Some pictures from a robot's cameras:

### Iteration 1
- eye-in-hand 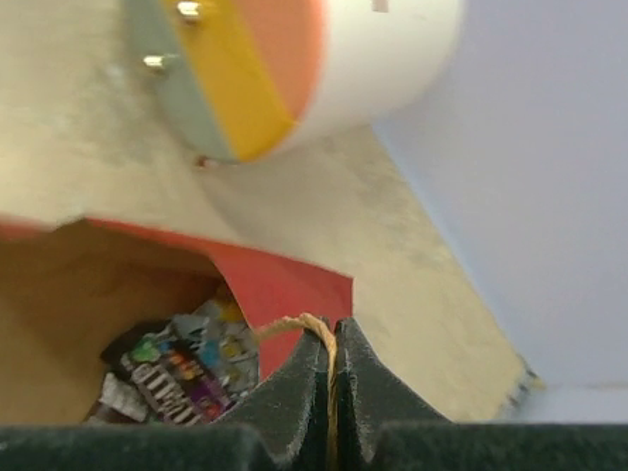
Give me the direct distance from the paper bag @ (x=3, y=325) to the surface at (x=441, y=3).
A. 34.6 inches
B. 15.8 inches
B. 15.8 inches

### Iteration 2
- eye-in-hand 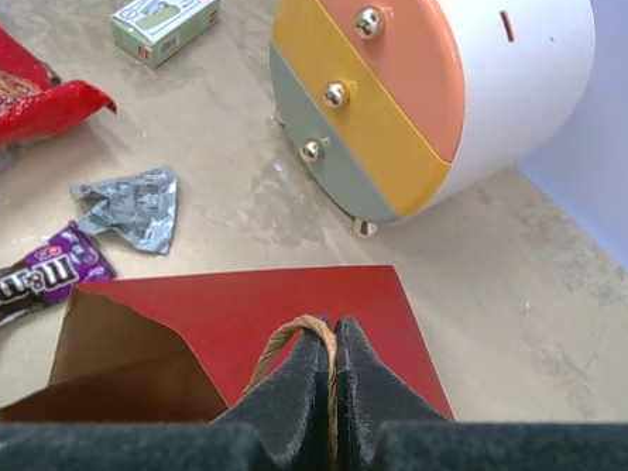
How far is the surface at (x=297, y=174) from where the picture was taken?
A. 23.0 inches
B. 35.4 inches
A. 23.0 inches
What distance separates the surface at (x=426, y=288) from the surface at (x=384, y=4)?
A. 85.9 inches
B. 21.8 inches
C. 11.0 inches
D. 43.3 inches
C. 11.0 inches

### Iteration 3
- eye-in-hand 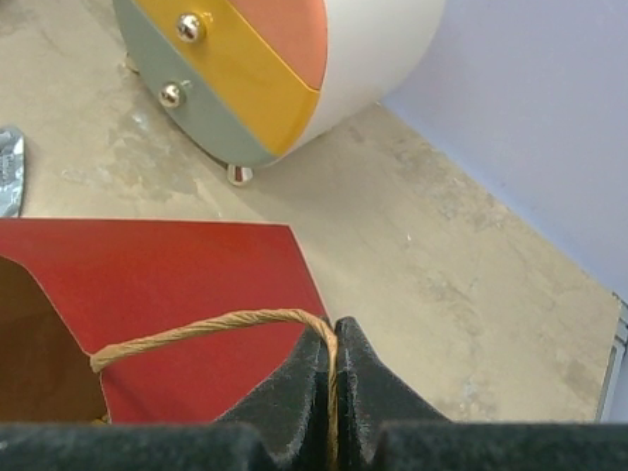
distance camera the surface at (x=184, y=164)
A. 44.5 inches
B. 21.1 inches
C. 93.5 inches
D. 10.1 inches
B. 21.1 inches
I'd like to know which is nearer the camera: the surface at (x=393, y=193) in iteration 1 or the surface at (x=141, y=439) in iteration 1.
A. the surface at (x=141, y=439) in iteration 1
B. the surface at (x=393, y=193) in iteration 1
A. the surface at (x=141, y=439) in iteration 1
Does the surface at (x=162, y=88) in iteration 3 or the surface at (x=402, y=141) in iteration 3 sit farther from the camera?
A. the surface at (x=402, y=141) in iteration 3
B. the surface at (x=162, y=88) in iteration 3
A. the surface at (x=402, y=141) in iteration 3
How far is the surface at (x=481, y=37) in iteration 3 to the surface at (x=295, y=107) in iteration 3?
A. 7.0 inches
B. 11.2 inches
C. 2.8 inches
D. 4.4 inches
B. 11.2 inches
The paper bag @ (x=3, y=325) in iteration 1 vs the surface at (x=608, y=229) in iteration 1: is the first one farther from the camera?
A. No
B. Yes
A. No
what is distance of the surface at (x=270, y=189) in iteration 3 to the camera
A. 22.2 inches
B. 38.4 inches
A. 22.2 inches
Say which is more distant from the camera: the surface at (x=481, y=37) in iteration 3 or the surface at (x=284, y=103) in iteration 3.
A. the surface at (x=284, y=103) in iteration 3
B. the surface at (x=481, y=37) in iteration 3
B. the surface at (x=481, y=37) in iteration 3
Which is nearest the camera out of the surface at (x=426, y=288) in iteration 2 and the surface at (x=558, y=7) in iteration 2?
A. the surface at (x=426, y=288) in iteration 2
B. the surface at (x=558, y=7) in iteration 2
B. the surface at (x=558, y=7) in iteration 2
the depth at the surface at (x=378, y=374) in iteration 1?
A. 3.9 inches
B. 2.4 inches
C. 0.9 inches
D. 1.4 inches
A. 3.9 inches
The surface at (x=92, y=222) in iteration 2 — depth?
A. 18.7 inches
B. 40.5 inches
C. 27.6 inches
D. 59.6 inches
A. 18.7 inches
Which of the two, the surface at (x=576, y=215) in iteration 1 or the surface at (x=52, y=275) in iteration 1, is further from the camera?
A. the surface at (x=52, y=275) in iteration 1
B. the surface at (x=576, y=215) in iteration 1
B. the surface at (x=576, y=215) in iteration 1
